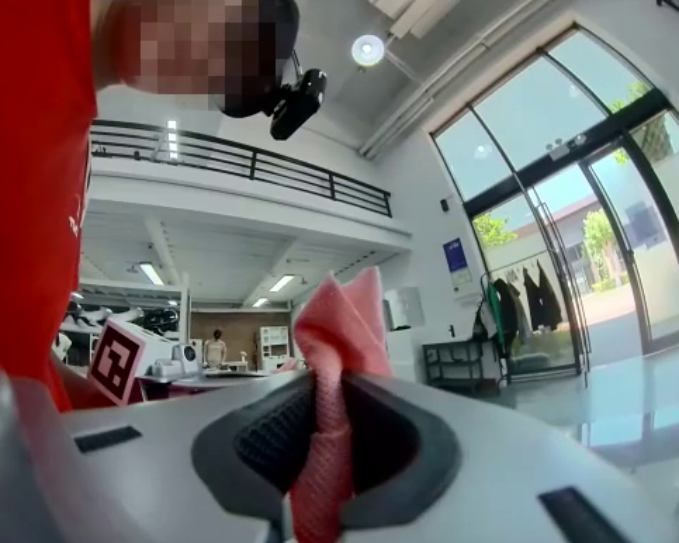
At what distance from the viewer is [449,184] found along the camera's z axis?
3.161 metres

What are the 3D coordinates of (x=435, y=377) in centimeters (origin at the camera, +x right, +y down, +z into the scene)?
(149.0, 165.9, 297.9)

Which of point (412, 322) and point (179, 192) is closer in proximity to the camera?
point (179, 192)

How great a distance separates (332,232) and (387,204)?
193.4 centimetres

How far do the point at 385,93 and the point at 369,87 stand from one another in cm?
43.5

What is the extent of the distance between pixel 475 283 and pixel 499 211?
1.176 metres

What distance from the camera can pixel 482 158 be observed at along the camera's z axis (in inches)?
114.47

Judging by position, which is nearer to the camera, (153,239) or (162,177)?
(162,177)

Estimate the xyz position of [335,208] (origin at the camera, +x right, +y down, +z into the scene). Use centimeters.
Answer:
(-5.7, -86.6, 285.9)

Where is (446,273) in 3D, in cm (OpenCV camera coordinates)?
(167.5, 3.9, 313.8)

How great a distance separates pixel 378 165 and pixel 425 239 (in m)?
2.315

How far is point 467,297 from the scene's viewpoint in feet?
9.234

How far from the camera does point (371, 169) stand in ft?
14.851

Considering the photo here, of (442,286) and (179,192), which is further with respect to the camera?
(442,286)

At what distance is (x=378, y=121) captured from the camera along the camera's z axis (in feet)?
14.847

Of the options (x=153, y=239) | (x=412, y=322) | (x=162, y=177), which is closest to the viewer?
(x=162, y=177)

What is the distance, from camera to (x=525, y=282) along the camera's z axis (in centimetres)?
220.4

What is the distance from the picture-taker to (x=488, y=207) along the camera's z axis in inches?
111.42

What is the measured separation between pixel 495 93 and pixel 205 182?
478.5cm

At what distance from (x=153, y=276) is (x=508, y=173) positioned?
6174mm

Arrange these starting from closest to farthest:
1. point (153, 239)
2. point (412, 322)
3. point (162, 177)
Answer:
point (162, 177) → point (153, 239) → point (412, 322)

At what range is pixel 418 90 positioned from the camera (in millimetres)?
3036

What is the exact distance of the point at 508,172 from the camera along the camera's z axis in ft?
8.428
